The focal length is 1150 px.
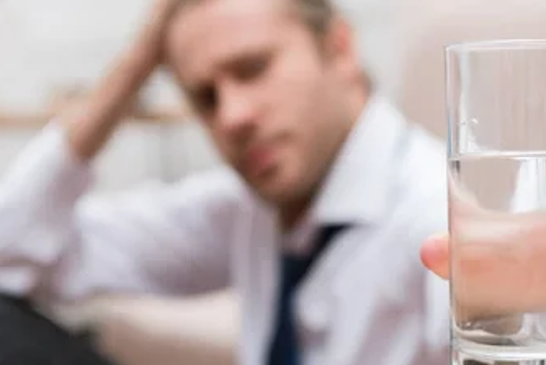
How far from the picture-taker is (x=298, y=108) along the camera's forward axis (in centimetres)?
130

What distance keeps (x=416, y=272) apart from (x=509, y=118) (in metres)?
0.70

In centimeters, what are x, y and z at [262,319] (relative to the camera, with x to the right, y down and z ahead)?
(-1, 17, 140)

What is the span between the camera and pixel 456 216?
0.52 m

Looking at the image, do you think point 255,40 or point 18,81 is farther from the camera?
point 18,81

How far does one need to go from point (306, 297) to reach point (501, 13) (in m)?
0.77

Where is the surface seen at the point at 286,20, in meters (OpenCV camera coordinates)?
(0.02, -0.19, 1.34)

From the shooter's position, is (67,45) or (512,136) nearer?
(512,136)

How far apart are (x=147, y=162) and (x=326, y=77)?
224 cm

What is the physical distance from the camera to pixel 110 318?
2.29 meters

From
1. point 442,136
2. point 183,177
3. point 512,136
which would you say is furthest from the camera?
point 183,177

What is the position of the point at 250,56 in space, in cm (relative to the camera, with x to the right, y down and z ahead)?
(-2, -14, 129)

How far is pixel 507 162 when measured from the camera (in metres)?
0.50

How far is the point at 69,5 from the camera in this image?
12.1 ft

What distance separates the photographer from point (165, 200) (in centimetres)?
156

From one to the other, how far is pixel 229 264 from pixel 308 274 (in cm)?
31

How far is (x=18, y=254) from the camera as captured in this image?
145 cm

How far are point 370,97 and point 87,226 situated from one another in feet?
1.39

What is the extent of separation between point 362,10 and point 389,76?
19 cm

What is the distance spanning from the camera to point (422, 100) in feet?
6.17

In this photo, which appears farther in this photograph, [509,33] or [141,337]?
[141,337]

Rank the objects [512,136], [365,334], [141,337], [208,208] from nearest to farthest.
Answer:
[512,136] → [365,334] → [208,208] → [141,337]

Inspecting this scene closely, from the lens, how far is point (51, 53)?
3732mm
